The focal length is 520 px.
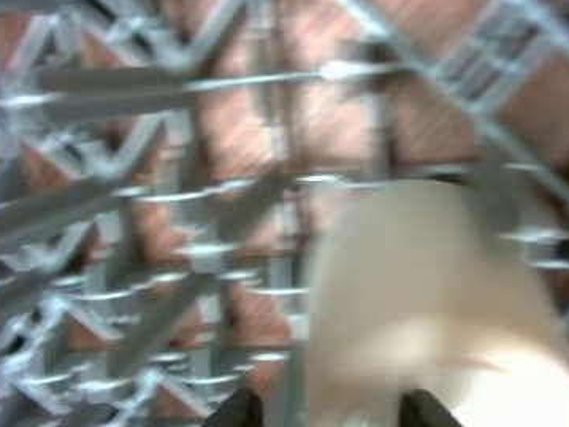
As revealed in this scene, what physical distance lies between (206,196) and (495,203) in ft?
0.35

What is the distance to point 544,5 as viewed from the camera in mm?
163

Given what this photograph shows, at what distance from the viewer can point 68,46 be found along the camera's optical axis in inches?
7.91

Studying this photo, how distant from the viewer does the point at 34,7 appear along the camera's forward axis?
18.4 centimetres

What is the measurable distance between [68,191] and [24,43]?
64mm

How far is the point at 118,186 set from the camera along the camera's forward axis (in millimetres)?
211

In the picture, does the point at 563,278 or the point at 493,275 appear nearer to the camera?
the point at 493,275

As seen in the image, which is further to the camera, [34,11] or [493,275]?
[34,11]

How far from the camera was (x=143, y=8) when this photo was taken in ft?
0.62

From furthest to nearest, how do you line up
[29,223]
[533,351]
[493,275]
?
[29,223] > [493,275] > [533,351]

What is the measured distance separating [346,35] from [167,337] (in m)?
0.12

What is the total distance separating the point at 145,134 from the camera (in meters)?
0.21

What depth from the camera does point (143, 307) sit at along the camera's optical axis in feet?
0.74

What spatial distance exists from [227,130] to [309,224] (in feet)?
0.16

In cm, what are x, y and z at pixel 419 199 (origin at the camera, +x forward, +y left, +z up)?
(15.4, -4.1, 0.4)

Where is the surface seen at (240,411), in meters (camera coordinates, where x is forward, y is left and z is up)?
(0.082, 0.007, -0.032)

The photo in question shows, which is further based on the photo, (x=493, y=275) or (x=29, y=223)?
(x=29, y=223)

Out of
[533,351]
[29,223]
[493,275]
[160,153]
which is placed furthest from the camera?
[160,153]

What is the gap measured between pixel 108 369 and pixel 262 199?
0.07 meters

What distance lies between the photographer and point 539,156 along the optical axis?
18.0cm

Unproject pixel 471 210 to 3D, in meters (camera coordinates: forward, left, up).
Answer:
(0.145, -0.054, 0.001)

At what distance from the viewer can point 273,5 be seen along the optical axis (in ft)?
0.61

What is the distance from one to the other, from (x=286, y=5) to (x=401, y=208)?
9.0cm
